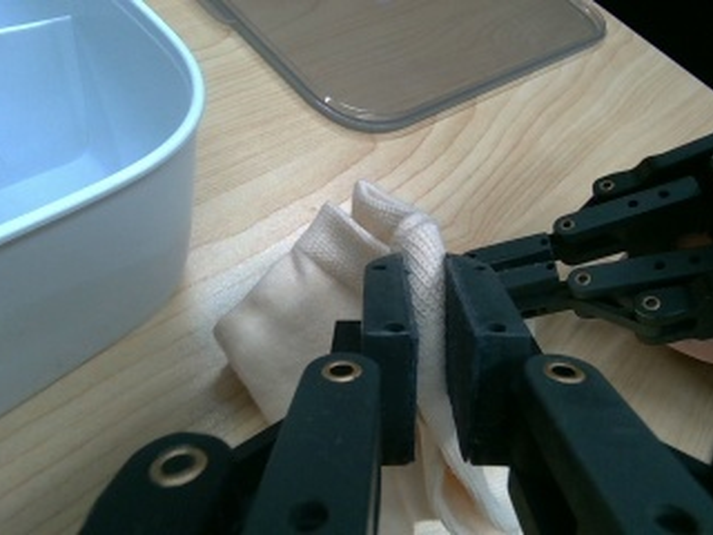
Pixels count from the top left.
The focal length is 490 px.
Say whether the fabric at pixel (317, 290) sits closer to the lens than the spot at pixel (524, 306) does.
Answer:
yes
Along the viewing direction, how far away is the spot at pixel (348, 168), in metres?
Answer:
Roughly 0.227m from the viewpoint.
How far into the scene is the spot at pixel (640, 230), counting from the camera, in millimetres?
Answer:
Its depth is about 169mm.
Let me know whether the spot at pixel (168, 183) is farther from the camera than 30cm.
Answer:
no
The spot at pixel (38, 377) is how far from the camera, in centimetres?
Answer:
I'd say 13.3cm.
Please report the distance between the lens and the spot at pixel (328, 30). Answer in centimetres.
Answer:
Depth: 28.1cm.
